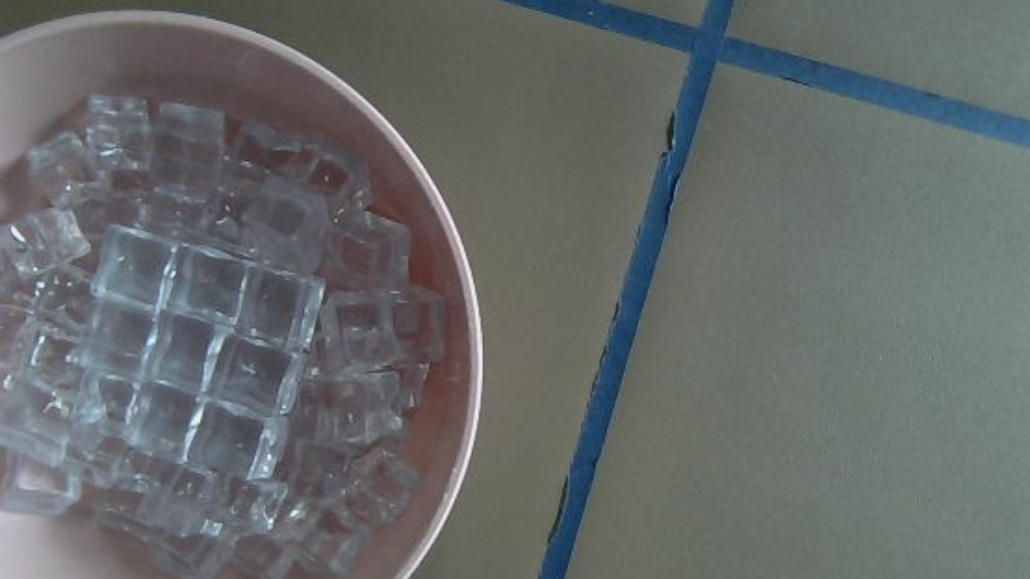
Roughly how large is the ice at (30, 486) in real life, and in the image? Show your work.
True size ≈ 2.6 cm
Edges: (3, 480), (79, 497)
Size in the image = √((79 − 3)² + (497 − 480)²) = 78 px
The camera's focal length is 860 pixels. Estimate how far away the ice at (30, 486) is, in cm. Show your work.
Distance = focal length × true size / size in the image = 860 × 2.6 / 78 = 28.7 cm
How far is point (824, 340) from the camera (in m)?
0.34
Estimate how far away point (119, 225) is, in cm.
28.7
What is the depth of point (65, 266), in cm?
29.4
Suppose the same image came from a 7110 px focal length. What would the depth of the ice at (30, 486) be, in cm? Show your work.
Distance = focal length × true size / size in the image = 7110 × 2.6 / 78 = 237.0 cm
